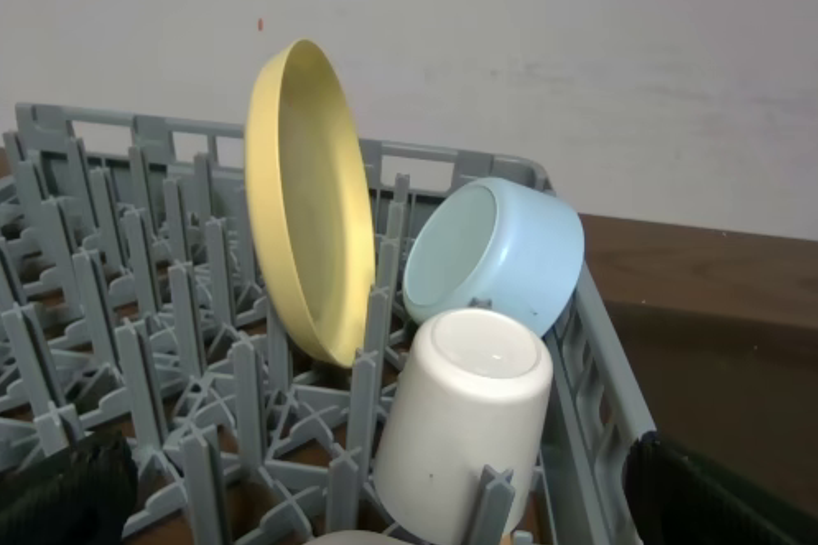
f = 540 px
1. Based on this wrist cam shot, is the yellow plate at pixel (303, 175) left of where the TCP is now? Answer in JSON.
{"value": true}
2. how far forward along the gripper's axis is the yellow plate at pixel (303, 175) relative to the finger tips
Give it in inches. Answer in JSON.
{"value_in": 10.3}
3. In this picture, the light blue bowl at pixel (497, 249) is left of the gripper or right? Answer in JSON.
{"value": "right"}
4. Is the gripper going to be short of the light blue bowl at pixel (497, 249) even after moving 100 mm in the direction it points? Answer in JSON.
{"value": true}
